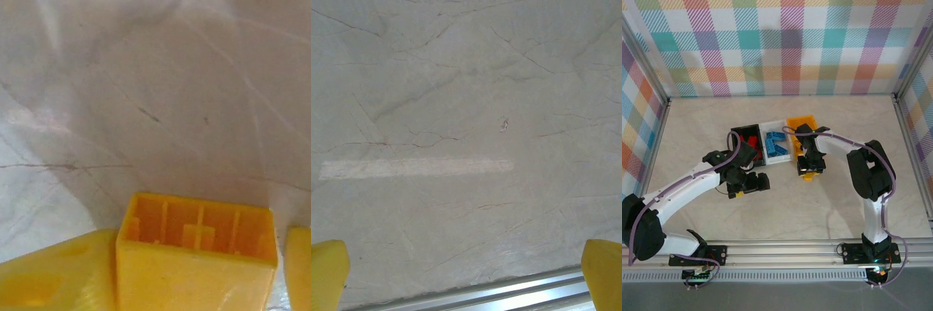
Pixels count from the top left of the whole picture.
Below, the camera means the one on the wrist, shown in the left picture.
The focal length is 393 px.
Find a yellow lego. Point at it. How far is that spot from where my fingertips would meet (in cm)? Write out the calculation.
Where the fingertips would meet: pixel (202, 248), depth ≈ 9.3 cm
Yellow lego: pixel (193, 260), depth ≈ 7.6 cm
Forward = object depth − fingertip depth = 7.6 − 9.3 = -1.7 cm
Right of the fingertips ≈ -0.2 cm
Down from the fingertips ≈ -0.4 cm
Total distance = √(forward² + right² + down²) = √((-1.7)² + (-0.2)² + (-0.4)²) = 1.8 cm
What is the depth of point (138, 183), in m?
0.088
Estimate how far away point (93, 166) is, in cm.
8.7
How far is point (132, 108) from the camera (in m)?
0.079
